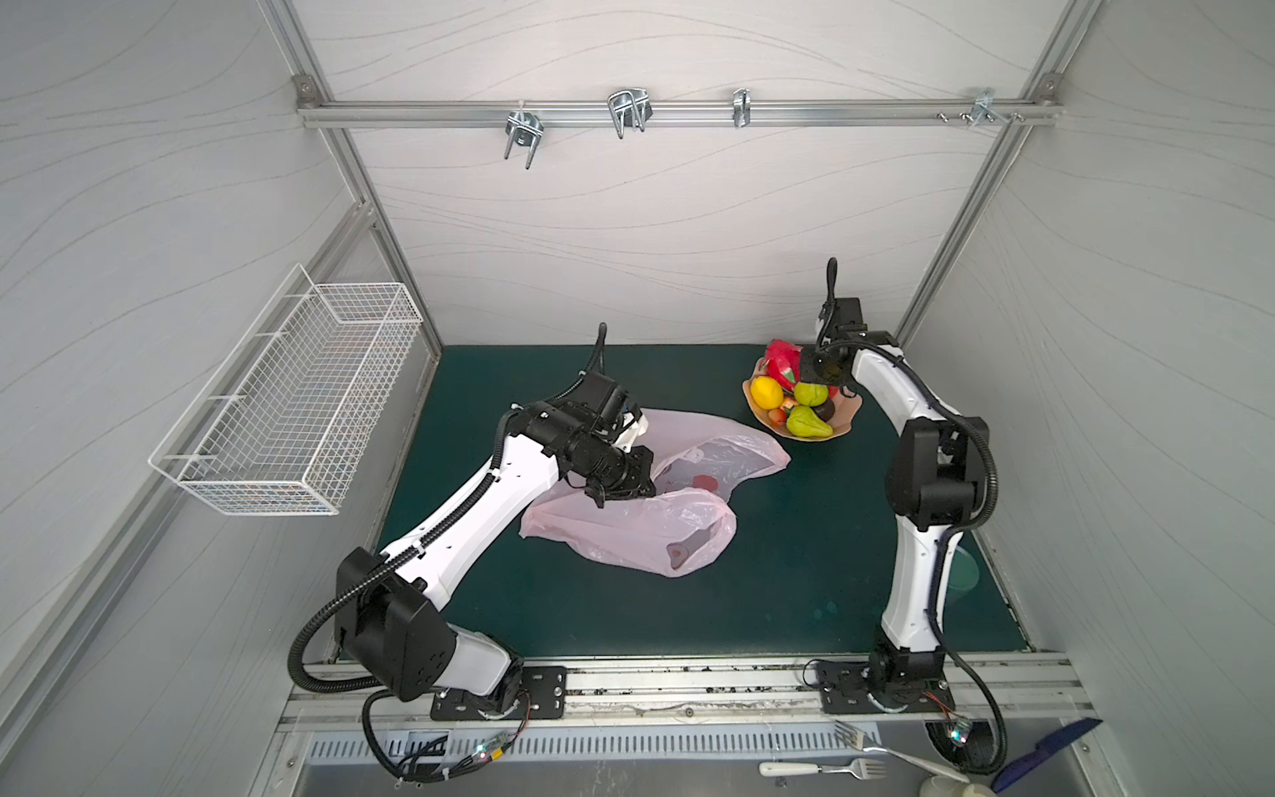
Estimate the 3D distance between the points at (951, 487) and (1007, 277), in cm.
55.7
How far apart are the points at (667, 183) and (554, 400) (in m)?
0.545
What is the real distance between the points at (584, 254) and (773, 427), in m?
0.559
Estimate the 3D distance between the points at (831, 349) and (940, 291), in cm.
55.3
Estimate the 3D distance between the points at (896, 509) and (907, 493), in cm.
3.0
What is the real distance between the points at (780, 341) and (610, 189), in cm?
48.8
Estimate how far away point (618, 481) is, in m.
0.667
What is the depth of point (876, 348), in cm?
70.9
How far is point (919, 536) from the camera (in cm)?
60.1
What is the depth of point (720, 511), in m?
0.728
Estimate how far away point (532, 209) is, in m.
0.976
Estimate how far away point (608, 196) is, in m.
0.962
